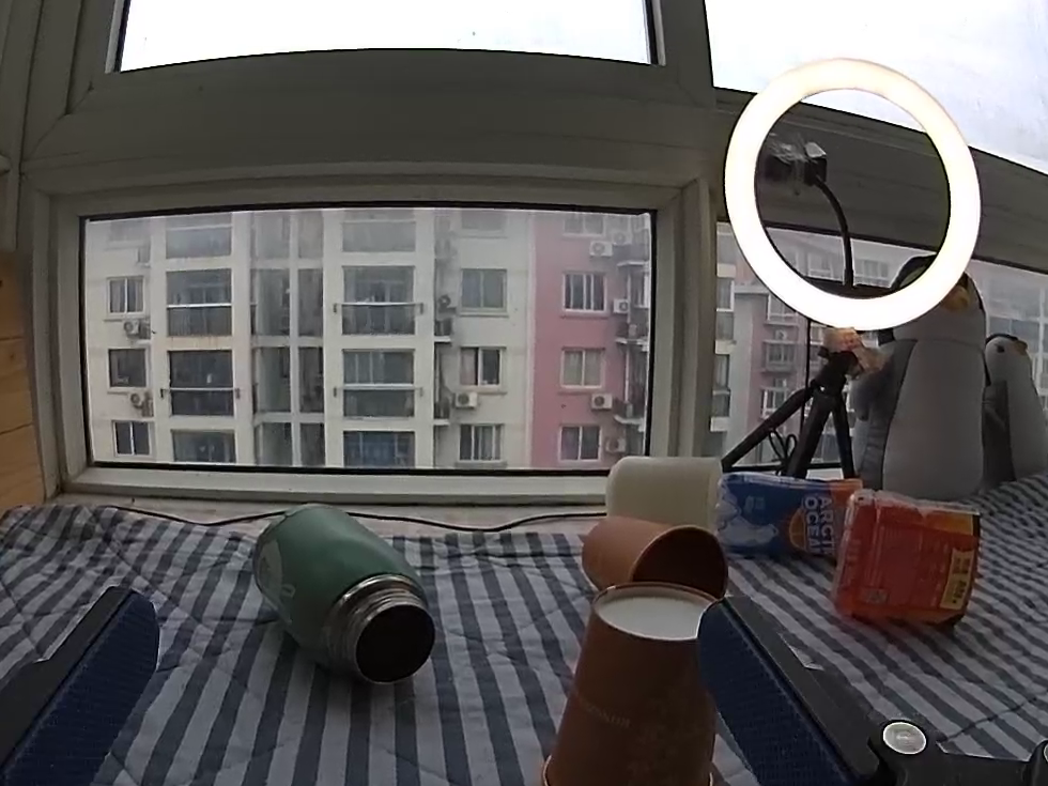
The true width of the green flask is 0.074 m.
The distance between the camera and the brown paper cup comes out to 0.207 m.
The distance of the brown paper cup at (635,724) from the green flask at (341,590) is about 0.164 m.
